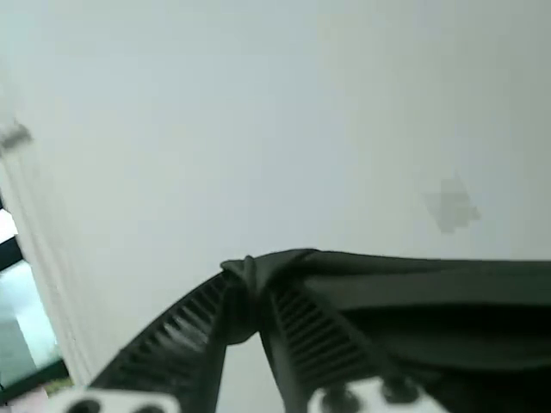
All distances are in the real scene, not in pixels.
A straight line from the point at [425, 223] to the point at [301, 189] would be 15.1 centimeters long.
Looking through the camera, the point at [301, 189] is about 47.4 centimeters away.
The point at [69, 272] has a depth from the camera of 47.4 centimeters.
The range from the camera to the point at [251, 165] is 48.2 centimeters.
Of the point at [287, 311] and the point at [425, 223], the one farther from the camera is the point at [425, 223].
In this image, the depth of the point at [53, 219] is roughly 48.5 centimeters.
